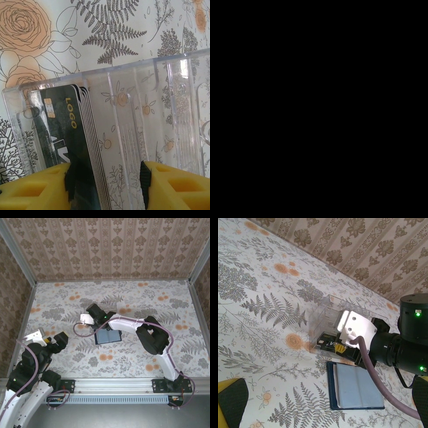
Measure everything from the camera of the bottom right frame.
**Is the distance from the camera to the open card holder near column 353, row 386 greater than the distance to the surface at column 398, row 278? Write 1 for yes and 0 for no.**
0

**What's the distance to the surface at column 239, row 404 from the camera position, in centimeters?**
Approx. 8.8 cm

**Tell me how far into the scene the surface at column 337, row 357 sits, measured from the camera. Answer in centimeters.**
Approx. 42.9 cm

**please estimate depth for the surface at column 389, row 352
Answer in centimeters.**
Approx. 28.1 cm

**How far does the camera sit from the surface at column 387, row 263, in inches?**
Approx. 27.0 in

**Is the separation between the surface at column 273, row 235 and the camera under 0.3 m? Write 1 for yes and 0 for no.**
0

